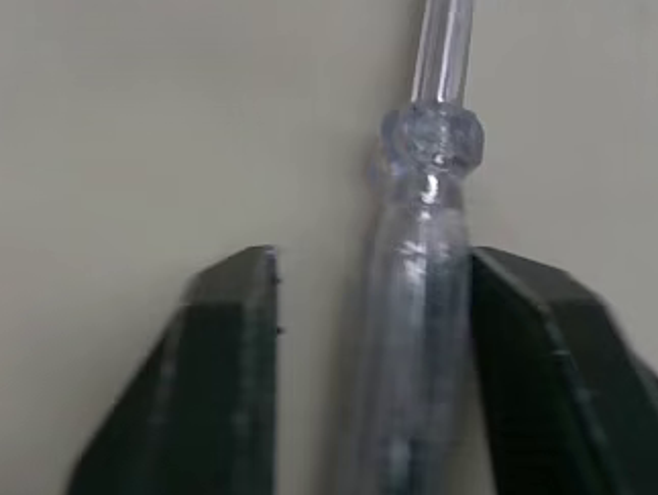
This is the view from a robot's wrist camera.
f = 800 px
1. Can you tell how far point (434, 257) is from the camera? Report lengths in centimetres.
9
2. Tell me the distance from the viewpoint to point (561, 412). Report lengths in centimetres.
7
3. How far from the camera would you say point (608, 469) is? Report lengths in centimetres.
6
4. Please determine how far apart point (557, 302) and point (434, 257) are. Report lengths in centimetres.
2
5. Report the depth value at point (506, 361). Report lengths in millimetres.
82
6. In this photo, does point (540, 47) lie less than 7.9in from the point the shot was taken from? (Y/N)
Y
